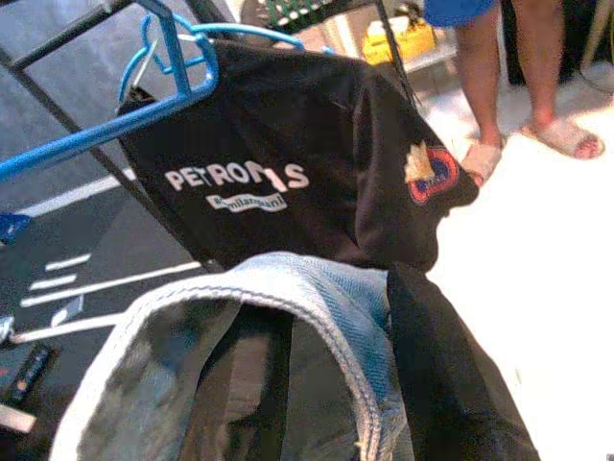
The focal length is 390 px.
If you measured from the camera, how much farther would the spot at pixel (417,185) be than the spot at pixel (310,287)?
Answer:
Depth difference is 0.356 m.
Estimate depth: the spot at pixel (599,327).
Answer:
That's 0.863 m.
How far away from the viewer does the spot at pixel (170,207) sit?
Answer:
It's 0.643 m away.
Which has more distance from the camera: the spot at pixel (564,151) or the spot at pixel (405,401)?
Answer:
Looks like the spot at pixel (564,151).
